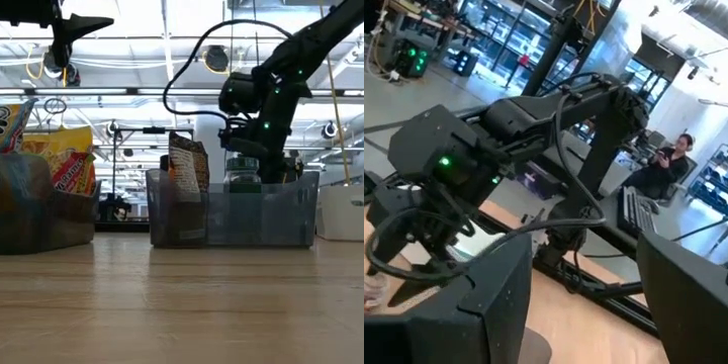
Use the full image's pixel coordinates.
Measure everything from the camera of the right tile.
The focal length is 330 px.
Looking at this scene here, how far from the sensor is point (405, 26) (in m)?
4.468

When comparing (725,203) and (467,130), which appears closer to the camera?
(467,130)

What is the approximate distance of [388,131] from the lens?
296.2 cm

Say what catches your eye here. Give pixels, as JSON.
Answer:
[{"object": "person", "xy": [669, 161]}]

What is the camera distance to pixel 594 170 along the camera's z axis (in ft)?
2.007

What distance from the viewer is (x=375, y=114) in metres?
3.085

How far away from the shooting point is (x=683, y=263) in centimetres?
7.9

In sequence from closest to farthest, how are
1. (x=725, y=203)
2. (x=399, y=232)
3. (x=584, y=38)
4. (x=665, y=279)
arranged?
(x=665, y=279), (x=399, y=232), (x=584, y=38), (x=725, y=203)

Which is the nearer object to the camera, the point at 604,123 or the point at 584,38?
the point at 604,123

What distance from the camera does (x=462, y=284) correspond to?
0.070 m

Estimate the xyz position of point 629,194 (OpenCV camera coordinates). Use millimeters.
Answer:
(334, 50, 1305)

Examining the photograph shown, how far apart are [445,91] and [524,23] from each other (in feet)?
5.131

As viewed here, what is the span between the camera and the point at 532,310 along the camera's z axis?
599 millimetres

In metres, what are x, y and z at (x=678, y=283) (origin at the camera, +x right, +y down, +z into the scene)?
(0.032, 0.024, 0.077)

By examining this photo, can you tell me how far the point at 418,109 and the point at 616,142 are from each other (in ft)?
12.081

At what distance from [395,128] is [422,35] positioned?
2235 mm

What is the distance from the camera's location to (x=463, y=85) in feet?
17.027

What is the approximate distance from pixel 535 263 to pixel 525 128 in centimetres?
41.4
